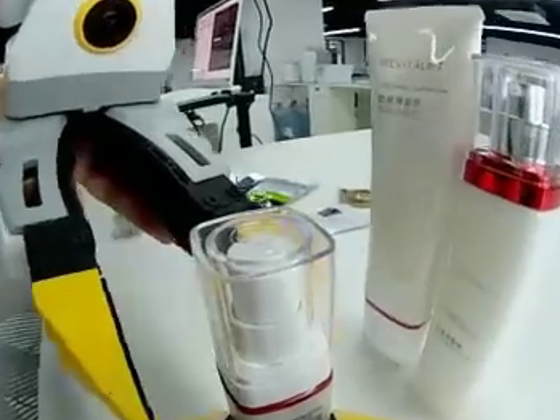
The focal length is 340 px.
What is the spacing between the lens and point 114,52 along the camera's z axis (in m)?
0.12

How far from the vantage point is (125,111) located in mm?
141

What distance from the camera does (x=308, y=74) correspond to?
146.60 inches

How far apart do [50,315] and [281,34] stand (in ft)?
14.74

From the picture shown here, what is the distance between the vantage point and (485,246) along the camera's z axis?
10.4 cm

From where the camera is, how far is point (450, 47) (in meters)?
0.11

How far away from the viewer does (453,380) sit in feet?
0.41

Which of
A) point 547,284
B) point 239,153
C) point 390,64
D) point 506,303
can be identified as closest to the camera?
point 506,303

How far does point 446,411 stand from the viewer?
0.435ft

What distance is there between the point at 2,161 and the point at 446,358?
199 millimetres

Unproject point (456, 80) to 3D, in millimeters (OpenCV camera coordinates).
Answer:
(68, -53, 114)

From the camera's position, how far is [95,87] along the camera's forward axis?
0.398ft

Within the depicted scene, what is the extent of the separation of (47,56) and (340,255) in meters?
0.26

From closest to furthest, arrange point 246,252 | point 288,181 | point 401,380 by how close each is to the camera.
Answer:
point 246,252 < point 401,380 < point 288,181

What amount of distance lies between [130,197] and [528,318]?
0.894ft

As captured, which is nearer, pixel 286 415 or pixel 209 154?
pixel 286 415

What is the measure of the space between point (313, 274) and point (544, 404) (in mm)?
183

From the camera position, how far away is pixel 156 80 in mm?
145

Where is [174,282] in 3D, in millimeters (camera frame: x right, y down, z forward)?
(-91, 60, 275)

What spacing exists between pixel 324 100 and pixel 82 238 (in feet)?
12.57

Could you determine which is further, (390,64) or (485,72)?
(390,64)

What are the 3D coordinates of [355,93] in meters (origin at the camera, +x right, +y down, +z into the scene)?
(0.836, -1.344, 3.643)

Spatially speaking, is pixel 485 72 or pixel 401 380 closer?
pixel 485 72
